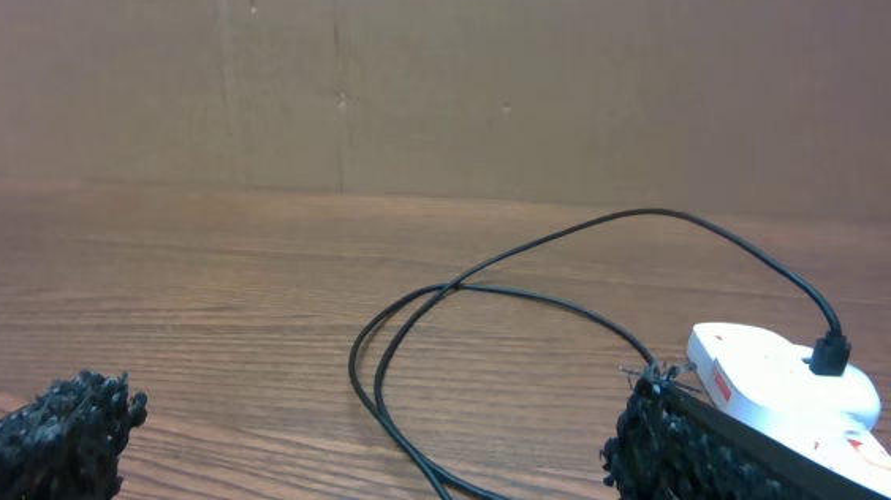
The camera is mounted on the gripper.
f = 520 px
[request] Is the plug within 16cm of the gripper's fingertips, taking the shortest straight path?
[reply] no
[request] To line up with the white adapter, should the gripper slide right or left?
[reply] right
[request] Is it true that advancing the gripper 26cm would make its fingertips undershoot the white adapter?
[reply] no
